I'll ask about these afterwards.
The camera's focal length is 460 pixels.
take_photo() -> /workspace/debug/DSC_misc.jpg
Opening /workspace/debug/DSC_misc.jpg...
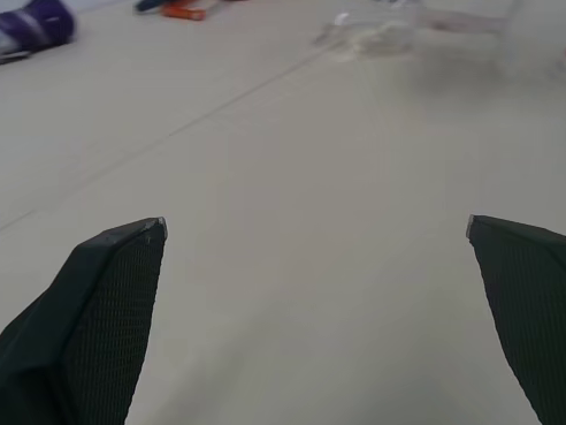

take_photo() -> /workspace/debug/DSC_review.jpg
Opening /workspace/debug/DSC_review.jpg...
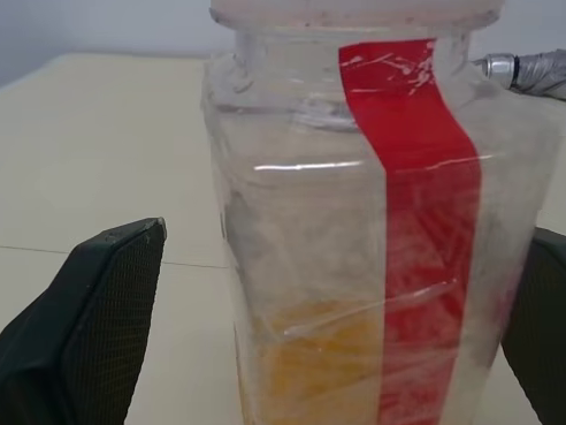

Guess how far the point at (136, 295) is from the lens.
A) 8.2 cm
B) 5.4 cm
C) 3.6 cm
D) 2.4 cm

A

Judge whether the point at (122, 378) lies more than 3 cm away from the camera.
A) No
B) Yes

B

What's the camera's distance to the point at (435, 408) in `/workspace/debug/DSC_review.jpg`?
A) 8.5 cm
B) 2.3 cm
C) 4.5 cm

A

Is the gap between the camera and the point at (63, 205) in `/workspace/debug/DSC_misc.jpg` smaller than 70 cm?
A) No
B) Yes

B

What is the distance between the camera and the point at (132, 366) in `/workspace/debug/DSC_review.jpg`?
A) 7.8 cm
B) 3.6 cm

A

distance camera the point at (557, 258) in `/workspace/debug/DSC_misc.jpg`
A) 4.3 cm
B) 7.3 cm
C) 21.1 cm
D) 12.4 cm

B

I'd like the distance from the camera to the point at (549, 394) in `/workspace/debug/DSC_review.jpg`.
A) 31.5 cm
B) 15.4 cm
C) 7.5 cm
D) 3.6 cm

C

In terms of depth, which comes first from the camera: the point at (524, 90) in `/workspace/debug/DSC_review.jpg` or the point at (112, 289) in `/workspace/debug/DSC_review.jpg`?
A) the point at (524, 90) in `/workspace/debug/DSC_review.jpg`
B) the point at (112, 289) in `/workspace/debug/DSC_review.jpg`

B

